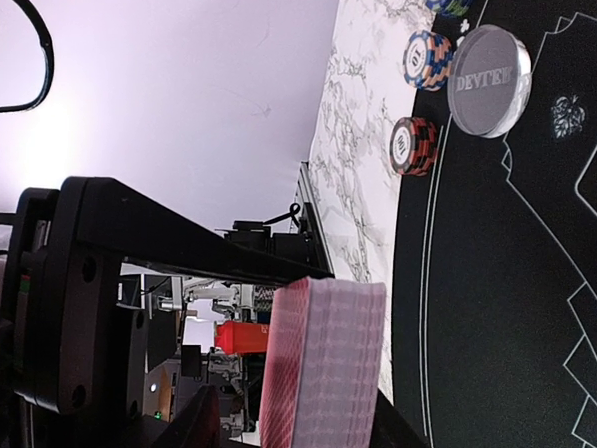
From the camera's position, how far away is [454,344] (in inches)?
7.03

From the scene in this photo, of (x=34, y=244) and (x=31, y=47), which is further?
(x=31, y=47)

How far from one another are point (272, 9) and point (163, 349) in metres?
1.016

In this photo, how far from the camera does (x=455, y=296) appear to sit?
0.603 feet

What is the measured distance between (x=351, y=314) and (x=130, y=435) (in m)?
0.103

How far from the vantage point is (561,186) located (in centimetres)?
11.3

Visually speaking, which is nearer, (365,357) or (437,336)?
(365,357)

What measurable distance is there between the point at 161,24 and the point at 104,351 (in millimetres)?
559

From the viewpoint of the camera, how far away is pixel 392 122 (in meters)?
0.285

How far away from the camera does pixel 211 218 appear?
0.782 meters

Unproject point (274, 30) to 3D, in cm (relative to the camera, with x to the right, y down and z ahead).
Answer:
(-3.7, -32.3, 51.3)

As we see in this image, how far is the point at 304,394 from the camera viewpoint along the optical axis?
64mm

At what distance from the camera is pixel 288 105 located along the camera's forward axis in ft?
2.001

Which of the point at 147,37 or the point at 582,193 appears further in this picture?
the point at 147,37

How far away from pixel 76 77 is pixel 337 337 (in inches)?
27.17

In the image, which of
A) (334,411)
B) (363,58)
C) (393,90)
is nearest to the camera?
(334,411)

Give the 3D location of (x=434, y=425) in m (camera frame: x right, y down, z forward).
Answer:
(0.087, 0.127, 0.181)

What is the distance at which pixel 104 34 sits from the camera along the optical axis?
475 millimetres

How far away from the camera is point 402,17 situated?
25.5cm

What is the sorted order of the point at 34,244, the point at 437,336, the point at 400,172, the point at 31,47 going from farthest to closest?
the point at 31,47
the point at 400,172
the point at 437,336
the point at 34,244

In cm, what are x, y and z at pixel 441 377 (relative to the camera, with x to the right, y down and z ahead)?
(8.8, 9.4, 18.5)

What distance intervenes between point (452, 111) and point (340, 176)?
25.7cm

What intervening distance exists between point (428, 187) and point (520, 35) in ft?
0.383
